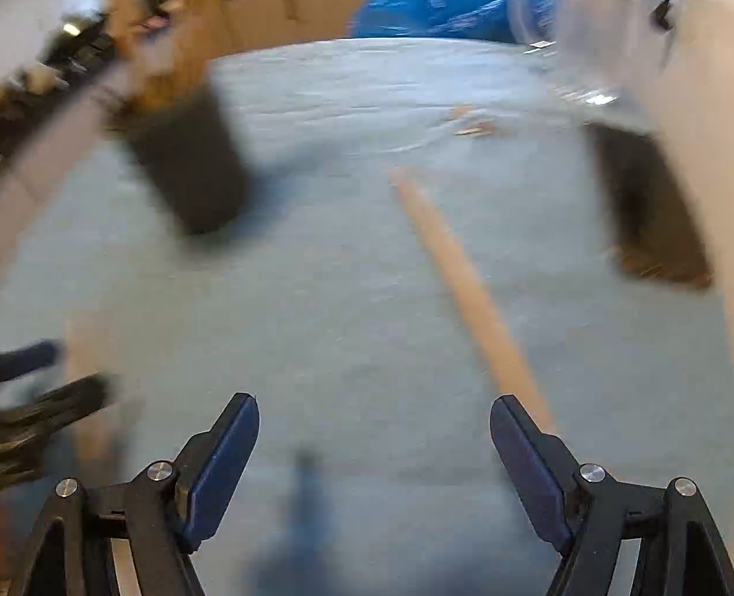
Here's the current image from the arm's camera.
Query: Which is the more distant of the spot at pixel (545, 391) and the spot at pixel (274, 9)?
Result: The spot at pixel (274, 9)
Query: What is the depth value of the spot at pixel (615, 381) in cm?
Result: 14.0cm
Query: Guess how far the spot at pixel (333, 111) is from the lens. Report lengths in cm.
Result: 29.1cm
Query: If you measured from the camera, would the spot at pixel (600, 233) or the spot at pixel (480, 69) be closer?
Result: The spot at pixel (600, 233)
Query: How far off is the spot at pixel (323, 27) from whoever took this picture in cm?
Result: 116.6cm
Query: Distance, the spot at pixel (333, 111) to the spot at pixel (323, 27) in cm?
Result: 130.2cm
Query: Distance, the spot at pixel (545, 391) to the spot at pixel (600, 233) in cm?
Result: 11.4cm
